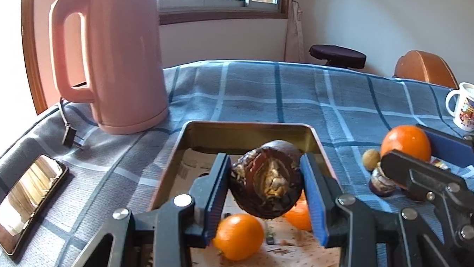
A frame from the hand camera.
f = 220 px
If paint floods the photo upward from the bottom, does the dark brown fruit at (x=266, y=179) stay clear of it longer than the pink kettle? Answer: No
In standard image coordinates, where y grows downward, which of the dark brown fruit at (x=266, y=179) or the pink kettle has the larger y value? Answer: The dark brown fruit
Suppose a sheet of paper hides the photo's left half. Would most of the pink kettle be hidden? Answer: Yes
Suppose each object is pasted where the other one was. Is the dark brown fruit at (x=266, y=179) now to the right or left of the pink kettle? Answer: Left
